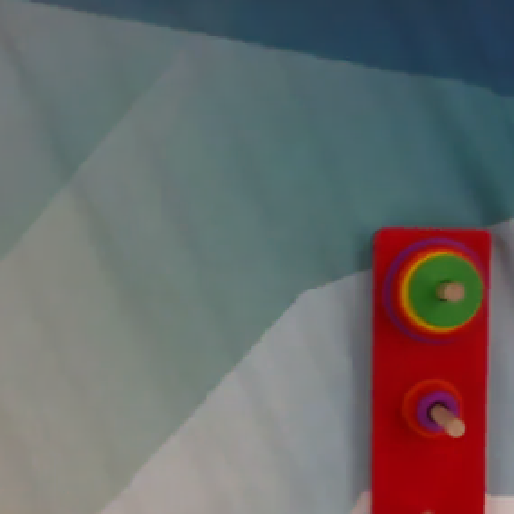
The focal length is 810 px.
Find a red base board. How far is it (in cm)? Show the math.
Position in the image: (428, 471)
Opposite edges: (431, 229), (431, 511)
Apparent size = 511 − 229 = 282 px
Actual size ≈ 14.4 cm
Distance from the camera = focal length × actual size ÷ apparent size = 810 × 14.4 ÷ 282 = 41.4 cm
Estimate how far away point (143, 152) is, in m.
0.403
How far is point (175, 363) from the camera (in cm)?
41.2
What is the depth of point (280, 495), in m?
0.422
